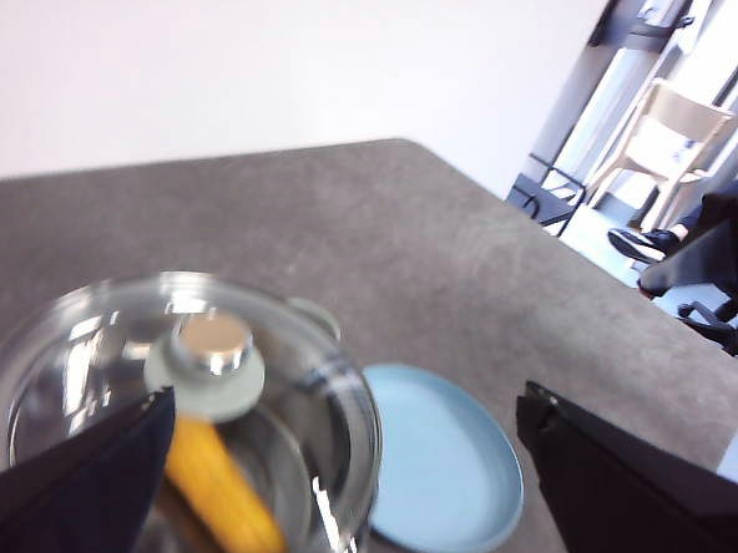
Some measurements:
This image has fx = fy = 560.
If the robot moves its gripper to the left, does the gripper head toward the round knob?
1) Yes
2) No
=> 1)
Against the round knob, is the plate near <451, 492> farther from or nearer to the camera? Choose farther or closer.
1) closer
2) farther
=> 2)
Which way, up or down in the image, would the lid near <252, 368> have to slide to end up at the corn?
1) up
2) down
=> 2)
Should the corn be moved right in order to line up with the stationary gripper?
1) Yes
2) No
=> 1)
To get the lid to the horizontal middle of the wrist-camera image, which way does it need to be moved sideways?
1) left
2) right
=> 2)
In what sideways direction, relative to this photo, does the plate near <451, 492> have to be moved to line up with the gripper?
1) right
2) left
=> 2)
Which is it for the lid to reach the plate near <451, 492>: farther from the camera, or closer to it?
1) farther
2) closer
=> 1)
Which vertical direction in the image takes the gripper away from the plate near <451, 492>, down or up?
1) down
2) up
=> 2)
